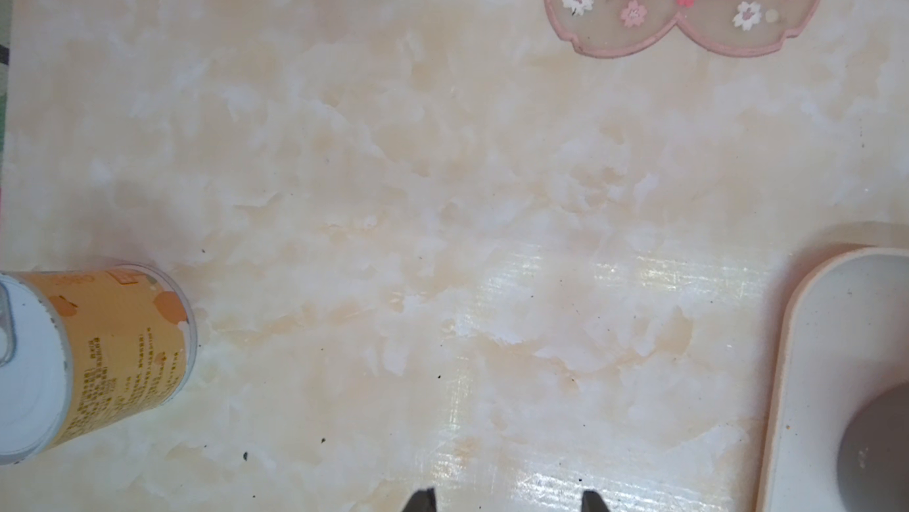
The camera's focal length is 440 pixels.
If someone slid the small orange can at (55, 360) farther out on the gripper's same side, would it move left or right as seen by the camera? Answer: left
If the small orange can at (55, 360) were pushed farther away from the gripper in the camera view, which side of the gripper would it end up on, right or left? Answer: left
